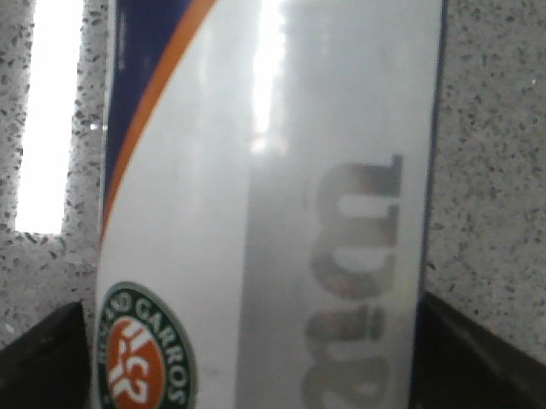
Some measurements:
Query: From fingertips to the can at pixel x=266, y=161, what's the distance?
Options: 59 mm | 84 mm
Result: 59 mm
